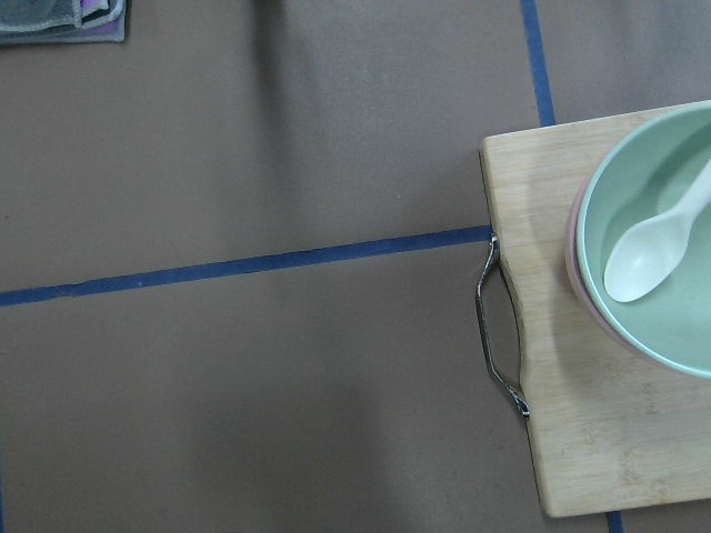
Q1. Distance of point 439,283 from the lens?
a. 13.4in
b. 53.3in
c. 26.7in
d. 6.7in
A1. a

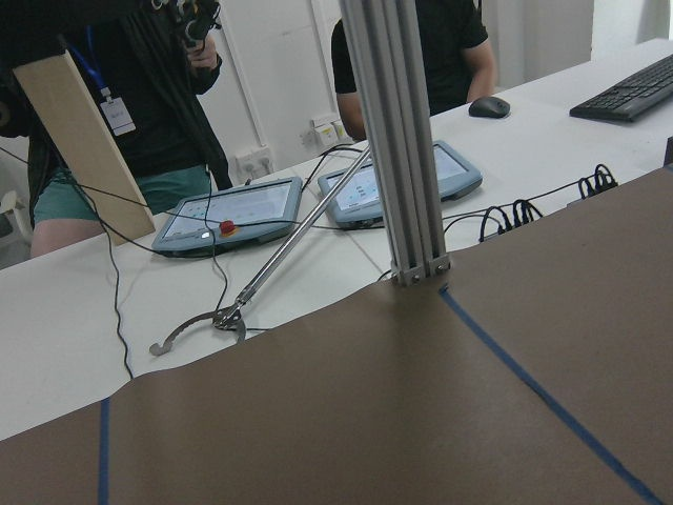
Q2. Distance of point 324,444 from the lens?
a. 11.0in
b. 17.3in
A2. b

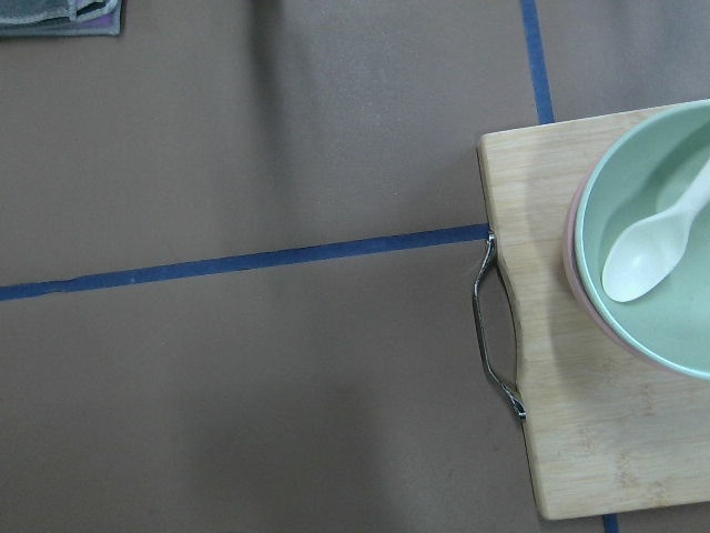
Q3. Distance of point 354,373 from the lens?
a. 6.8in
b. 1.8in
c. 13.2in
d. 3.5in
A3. c

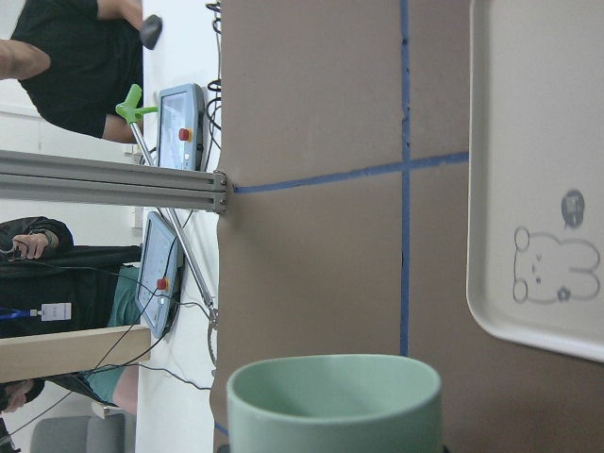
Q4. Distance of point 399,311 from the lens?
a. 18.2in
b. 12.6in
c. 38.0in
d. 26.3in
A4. a

